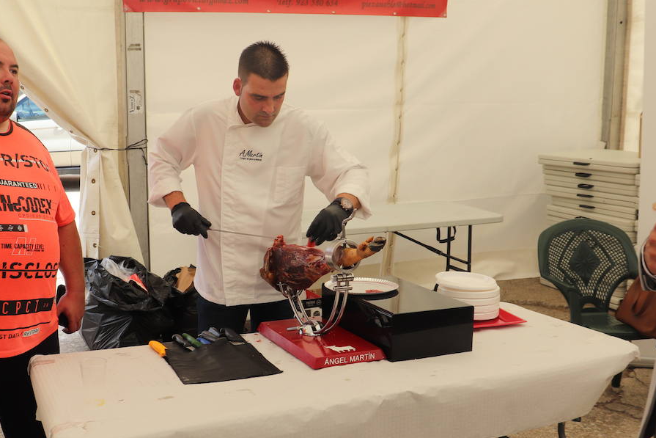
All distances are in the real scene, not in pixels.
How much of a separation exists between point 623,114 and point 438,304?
4.86 m

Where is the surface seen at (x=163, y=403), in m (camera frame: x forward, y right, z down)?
(1.77, -0.39, 0.44)

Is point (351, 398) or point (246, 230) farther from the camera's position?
point (246, 230)

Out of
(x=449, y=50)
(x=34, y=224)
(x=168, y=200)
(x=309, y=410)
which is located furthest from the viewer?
(x=449, y=50)

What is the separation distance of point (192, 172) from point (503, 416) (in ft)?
10.4

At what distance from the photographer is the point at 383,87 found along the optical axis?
17.8ft

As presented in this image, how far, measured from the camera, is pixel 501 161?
19.9ft

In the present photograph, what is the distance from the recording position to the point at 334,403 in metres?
1.82

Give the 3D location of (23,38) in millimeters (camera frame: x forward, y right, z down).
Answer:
(4178, -1715, -1017)

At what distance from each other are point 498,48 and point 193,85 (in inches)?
94.8

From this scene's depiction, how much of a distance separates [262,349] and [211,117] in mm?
1019

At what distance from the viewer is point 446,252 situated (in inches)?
225

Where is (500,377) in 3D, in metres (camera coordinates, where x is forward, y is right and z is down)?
(2.06, 0.46, 0.42)

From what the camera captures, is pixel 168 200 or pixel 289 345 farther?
pixel 168 200

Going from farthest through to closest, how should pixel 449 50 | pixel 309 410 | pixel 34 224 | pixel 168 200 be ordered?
pixel 449 50 → pixel 168 200 → pixel 34 224 → pixel 309 410

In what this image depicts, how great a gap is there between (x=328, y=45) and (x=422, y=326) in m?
3.40

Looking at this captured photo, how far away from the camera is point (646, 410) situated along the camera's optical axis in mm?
1583

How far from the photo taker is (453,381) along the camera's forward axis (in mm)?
1991

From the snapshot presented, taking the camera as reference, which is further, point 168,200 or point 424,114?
point 424,114

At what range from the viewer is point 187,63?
473cm

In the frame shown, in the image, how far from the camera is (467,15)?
5652 mm

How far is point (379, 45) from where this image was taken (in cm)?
535

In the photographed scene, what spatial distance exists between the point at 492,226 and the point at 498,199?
0.21 metres
